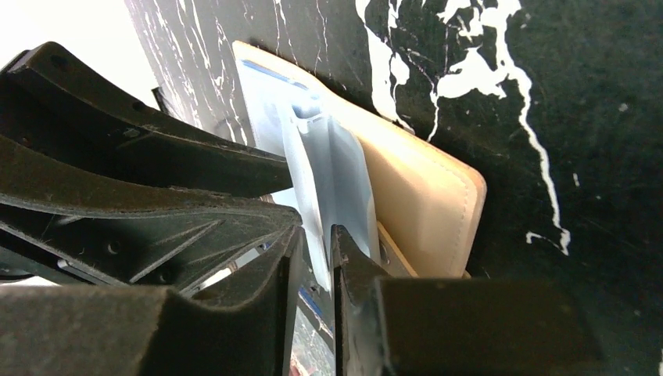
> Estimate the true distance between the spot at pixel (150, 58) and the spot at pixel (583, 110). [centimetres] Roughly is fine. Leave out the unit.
60
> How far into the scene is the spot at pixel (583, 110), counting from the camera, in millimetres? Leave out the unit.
64
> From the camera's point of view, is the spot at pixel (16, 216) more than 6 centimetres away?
yes
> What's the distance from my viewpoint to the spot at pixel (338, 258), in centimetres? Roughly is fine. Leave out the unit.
10
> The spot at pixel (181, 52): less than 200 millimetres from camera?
no
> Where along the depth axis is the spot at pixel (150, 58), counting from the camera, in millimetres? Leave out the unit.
524
